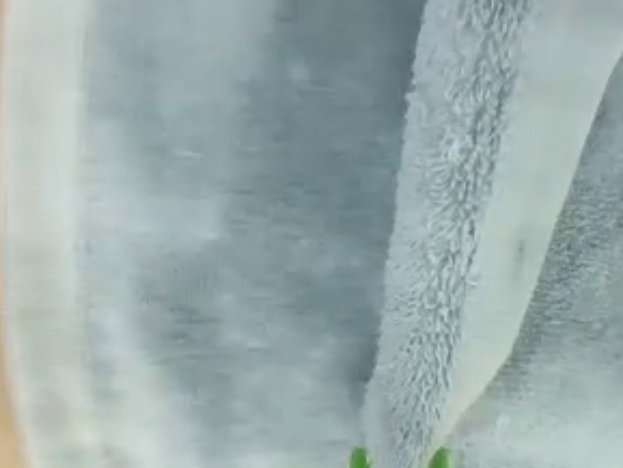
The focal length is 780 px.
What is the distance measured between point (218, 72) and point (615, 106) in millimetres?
95

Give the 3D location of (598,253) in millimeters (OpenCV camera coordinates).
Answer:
(74, 5, 192)

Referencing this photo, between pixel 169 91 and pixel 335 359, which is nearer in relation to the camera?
pixel 169 91

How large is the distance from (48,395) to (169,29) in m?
0.088

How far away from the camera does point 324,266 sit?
18.0 centimetres

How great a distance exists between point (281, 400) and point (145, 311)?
0.132 feet

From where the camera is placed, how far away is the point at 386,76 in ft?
0.557

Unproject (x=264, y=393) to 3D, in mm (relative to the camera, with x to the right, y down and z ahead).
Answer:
(-12, 38, 187)

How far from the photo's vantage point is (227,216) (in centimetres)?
17.2

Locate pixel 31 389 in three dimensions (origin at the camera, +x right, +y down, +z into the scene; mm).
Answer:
(-67, 35, 175)

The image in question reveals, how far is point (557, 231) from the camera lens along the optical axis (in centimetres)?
18.7

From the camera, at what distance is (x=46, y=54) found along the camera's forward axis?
6.10 inches

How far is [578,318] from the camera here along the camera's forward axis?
19.6 cm

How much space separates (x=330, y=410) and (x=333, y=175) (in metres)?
0.060

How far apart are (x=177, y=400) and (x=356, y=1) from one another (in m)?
0.100

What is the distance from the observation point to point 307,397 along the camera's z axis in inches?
7.47

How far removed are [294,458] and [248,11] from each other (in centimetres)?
10.9

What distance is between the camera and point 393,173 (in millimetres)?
177

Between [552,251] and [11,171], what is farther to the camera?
[552,251]

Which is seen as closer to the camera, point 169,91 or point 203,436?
point 169,91

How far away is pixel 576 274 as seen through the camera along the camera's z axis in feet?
0.630
